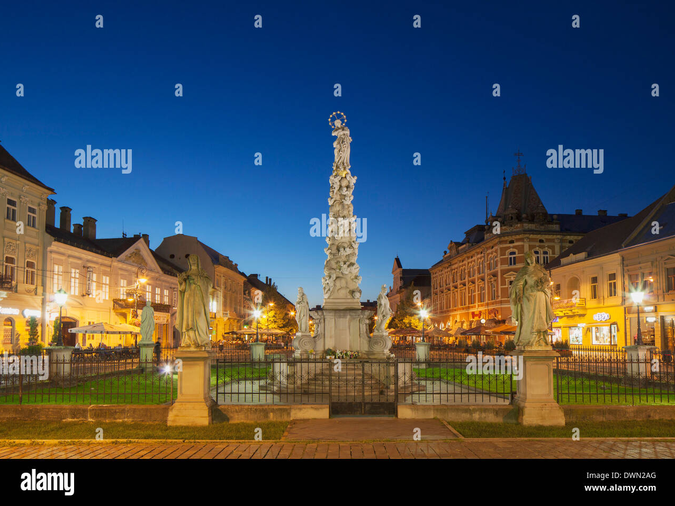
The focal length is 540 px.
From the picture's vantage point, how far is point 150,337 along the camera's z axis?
83.0ft

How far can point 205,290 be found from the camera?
1201 centimetres

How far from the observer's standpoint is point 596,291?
4338 cm

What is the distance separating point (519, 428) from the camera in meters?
11.0

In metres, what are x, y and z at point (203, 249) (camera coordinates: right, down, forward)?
(-16.63, -0.43, 67.21)

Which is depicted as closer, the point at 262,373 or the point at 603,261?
the point at 262,373

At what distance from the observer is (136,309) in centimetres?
4127

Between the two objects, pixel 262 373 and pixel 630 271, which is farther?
pixel 630 271

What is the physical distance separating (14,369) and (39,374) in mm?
1410

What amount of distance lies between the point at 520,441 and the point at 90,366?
1730cm

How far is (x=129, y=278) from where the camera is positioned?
48715 mm

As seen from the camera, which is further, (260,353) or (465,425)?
(260,353)

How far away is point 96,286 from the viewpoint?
42.7m

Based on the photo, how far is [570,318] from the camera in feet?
152

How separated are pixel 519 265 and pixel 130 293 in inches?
1495

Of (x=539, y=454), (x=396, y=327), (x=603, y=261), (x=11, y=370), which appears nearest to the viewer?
(x=539, y=454)

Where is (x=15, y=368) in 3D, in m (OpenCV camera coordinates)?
(-11.41, 4.10, 19.20)

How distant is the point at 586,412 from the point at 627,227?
1415 inches

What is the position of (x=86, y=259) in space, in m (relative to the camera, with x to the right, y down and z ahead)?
(-19.16, 0.50, 41.25)

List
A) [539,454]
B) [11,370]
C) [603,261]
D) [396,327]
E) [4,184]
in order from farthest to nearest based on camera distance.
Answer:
[396,327]
[603,261]
[4,184]
[11,370]
[539,454]

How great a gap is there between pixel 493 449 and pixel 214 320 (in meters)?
61.4

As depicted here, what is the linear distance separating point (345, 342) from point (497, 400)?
635 centimetres

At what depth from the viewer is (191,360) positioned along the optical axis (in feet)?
37.8
